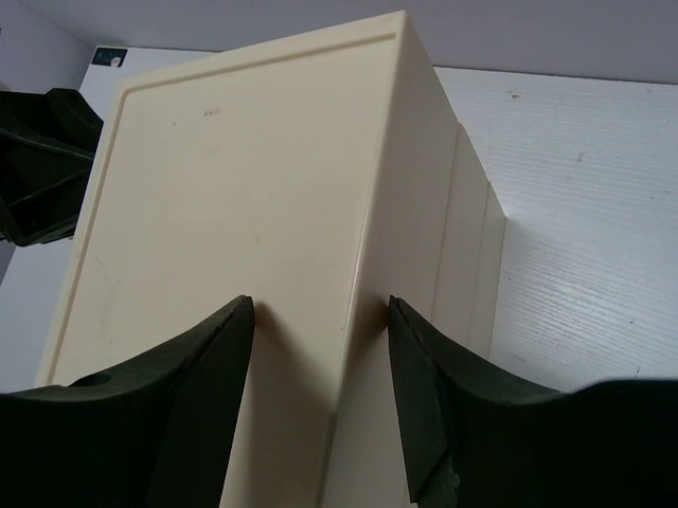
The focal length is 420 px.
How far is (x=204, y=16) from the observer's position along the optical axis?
1.620 ft

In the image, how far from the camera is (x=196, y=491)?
3.50 inches

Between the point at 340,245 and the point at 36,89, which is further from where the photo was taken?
the point at 36,89

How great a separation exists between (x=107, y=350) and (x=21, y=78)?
0.795m

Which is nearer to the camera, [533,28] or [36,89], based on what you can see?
[533,28]

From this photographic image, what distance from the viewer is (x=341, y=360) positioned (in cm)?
12.4

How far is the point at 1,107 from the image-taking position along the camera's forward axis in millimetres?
258

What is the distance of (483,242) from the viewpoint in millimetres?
271

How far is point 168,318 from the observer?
6.58 inches

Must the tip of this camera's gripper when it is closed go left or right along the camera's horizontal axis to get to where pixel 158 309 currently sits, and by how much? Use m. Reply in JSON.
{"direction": "left", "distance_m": 0.069}

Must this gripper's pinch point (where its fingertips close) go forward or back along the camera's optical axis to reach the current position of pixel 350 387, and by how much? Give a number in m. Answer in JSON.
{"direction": "back", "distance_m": 0.024}

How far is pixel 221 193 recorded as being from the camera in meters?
0.166

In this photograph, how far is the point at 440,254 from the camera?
0.192 m

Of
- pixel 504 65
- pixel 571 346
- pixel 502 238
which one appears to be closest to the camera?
pixel 571 346

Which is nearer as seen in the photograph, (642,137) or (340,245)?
(340,245)

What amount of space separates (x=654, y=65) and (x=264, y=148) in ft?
1.007

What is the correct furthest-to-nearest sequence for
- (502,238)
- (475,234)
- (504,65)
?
(504,65) > (502,238) > (475,234)

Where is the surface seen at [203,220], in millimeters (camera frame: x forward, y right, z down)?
(168, -55, -16)

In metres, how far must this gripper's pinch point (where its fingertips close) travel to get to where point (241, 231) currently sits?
0.042

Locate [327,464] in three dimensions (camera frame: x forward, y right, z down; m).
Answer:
(0.120, -0.003, 0.059)

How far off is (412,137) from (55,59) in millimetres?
875

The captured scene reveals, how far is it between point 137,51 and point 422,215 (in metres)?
0.716

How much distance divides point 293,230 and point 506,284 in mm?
242

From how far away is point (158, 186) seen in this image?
0.187 metres

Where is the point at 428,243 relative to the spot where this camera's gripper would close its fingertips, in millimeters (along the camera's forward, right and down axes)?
(27, 44, -24)

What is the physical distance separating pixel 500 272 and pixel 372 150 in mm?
238

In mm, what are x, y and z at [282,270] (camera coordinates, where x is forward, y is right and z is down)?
(142, -20, 3)
